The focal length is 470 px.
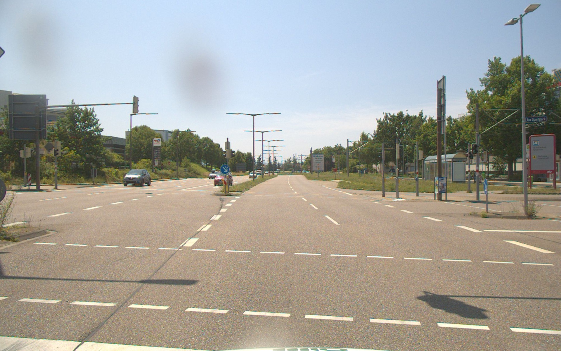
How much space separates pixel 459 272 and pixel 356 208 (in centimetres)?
1315

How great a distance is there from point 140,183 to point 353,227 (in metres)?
34.8

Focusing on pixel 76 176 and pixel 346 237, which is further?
pixel 76 176

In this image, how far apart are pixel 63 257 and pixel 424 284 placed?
624 centimetres

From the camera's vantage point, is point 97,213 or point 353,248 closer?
point 353,248

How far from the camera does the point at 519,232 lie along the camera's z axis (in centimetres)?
1255

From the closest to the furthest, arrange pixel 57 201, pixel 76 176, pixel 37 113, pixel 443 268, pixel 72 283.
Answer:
pixel 72 283 < pixel 443 268 < pixel 57 201 < pixel 37 113 < pixel 76 176

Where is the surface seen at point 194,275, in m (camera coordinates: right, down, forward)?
(-1.35, 1.45, 7.00)

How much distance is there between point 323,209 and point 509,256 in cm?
1114

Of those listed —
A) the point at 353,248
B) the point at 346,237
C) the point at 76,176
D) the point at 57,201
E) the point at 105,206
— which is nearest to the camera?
the point at 353,248

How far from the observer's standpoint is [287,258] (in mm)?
8415

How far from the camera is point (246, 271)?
7415mm

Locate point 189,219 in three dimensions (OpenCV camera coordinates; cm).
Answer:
(-309, 144, 1531)

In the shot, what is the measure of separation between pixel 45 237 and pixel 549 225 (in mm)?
13602

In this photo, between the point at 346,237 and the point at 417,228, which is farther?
the point at 417,228

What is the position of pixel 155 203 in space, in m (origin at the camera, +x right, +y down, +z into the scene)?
(-6.10, 1.40, 22.28)

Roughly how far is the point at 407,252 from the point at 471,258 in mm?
1174

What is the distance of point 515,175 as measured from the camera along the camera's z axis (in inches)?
2389

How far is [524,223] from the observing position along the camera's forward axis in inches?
577

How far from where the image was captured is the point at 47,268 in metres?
7.45

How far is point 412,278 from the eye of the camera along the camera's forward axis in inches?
272

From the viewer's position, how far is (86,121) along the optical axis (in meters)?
59.7

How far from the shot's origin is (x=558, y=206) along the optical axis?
837 inches
